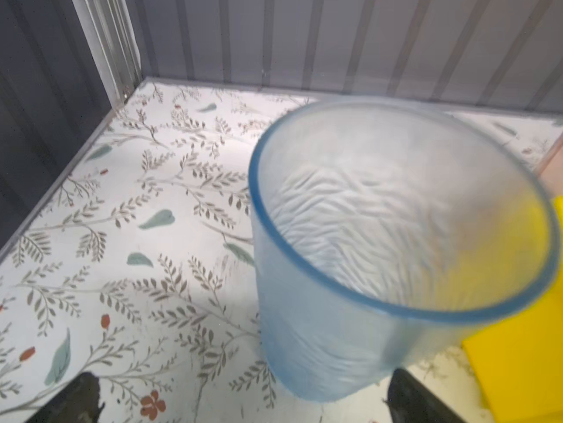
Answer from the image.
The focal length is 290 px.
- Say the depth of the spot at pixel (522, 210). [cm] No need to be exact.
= 9
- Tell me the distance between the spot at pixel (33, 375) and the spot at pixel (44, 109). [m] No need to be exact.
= 0.26
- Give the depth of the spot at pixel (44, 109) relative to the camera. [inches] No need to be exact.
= 12
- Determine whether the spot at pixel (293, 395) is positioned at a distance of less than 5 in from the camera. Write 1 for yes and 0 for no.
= 0
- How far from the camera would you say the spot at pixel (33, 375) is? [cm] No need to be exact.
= 16
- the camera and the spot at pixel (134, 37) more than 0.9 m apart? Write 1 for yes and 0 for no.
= 0
